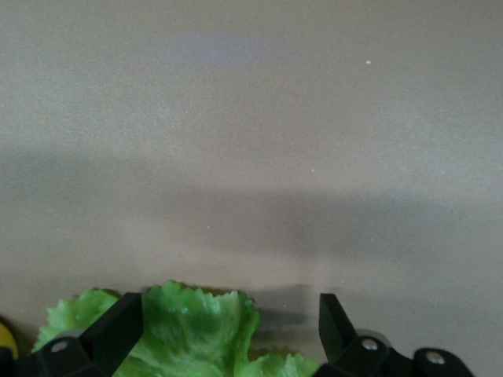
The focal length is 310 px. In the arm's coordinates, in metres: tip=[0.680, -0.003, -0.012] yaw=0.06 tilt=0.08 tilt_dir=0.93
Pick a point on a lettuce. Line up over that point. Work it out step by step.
Lettuce: at (189, 330)
Where the gripper would land: (233, 300)
Gap right in the picture ~ -0.020 m
Gap up in the picture ~ -0.002 m
Picture right, in the arm's axes = (cos(yaw), sin(yaw)) = (cos(0.06), sin(0.06)) = (0.998, 0.060)
Picture up, in the arm's axes = (-sin(yaw), cos(yaw)) = (-0.060, 0.998)
Move = gap right * picture right + gap up * picture up = -0.020 * (0.998, 0.060) + (-0.002) * (-0.060, 0.998) = (-0.020, -0.003) m
Target = tip + move = (0.680, -0.003) + (-0.020, -0.003) = (0.660, -0.006) m
Length of the move = sqrt((-0.020)**2 + (-0.003)**2) = 0.02022 m
Lined up before moving (within 0.02 m)? 0.02022 >= 0.02, so no
